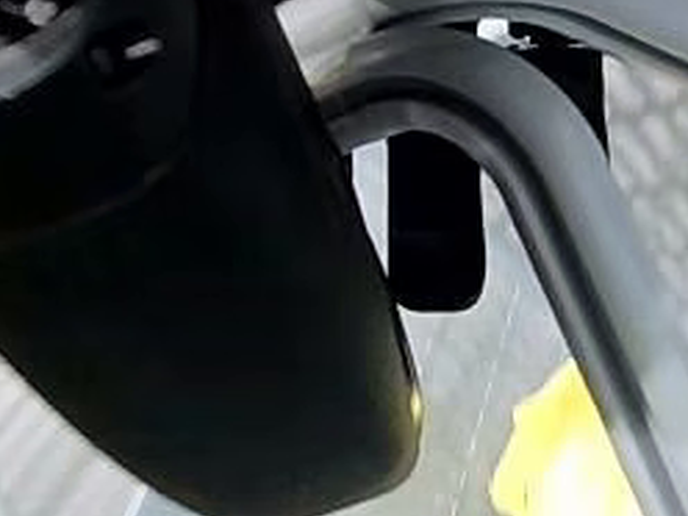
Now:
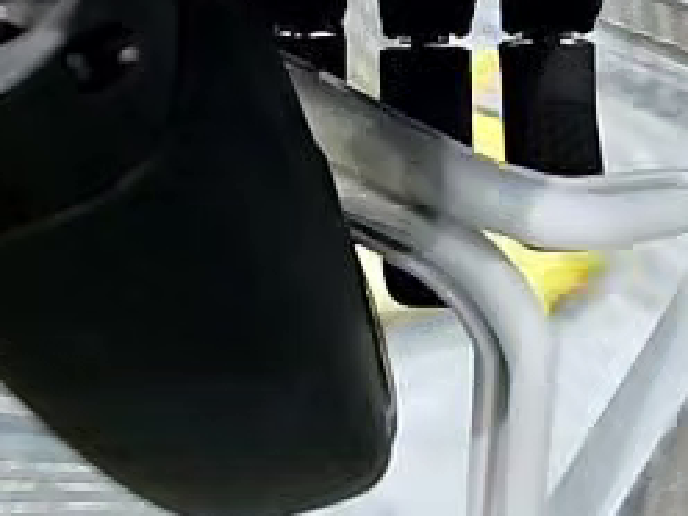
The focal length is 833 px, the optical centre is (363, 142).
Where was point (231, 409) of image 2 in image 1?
on the gripper
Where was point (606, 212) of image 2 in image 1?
moved
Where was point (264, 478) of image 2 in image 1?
on the gripper
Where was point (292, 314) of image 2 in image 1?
on the gripper
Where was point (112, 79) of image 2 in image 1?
on the gripper
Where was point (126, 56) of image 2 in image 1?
on the gripper
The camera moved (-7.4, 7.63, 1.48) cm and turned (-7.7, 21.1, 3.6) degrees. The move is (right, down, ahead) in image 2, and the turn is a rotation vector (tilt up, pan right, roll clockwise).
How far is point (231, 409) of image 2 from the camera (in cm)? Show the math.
In image 1: it moves with the camera, so can't triangulate
Estimated depth ≈ 6.9 cm
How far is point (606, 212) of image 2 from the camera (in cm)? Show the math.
In image 1: it moved, so can't triangulate
Estimated depth ≈ 11.2 cm
